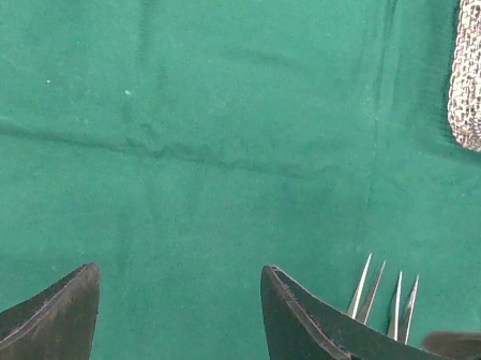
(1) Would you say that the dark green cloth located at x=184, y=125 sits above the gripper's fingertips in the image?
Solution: yes
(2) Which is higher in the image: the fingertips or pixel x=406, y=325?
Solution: the fingertips
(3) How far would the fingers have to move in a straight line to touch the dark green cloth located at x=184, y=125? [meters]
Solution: 0.133 metres
